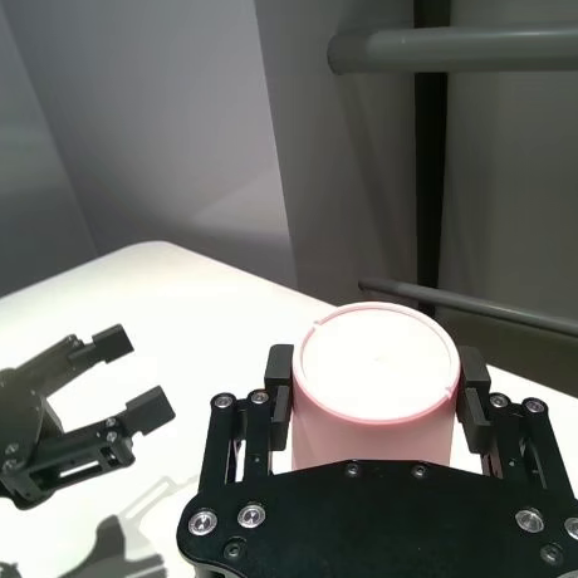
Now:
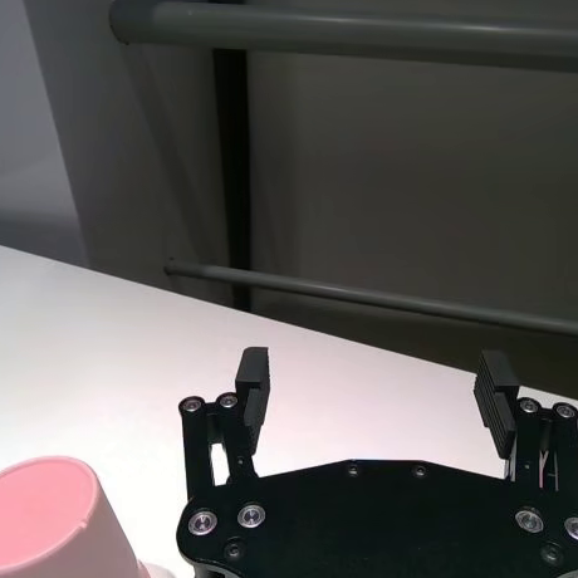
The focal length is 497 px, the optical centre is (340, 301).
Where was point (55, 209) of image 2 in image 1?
[272, 227]
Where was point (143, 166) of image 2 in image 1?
[347, 188]
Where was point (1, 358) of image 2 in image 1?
[230, 374]
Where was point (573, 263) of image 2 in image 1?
out of view
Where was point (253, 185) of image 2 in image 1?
[446, 200]
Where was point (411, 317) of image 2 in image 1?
out of view
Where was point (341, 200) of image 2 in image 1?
[542, 218]
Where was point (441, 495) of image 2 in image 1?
on the gripper
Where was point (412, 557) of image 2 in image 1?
on the gripper
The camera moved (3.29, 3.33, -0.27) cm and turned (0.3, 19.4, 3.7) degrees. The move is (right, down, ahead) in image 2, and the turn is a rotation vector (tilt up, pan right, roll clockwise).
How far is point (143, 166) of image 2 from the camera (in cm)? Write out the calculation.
Match in image 1: (347, 188)
Lens distortion: small
Without the rotation = (347, 188) rotated by (-0.3, -19.4, -3.7) degrees = (165, 190)
Shift in y = 190 - 166 = 24 px
Pixels from centre = 190 - 301 = -111 px
Depth = (focal length * move down - pixels from centre * move ahead) / shift = (497 * 3.33 - (-111) * (-0.27)) / 24 = (1655.01 - 29.97) / 24 = 1625.04 / 24 = 67.7 cm
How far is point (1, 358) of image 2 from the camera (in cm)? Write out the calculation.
Match in image 1: (230, 374)
Lens distortion: small
Without the rotation = (230, 374) rotated by (-0.3, -19.4, -3.7) degrees = (37, 402)
Shift in y = 402 - 358 = 44 px
Pixels from centre = 402 - 301 = 101 px
Depth = (focal length * move down - pixels from centre * move ahead) / shift = (497 * 3.33 - 101 * (-0.27)) / 44 = (1655.01 - (-27.27)) / 44 = 1682.28 / 44 = 38.2 cm
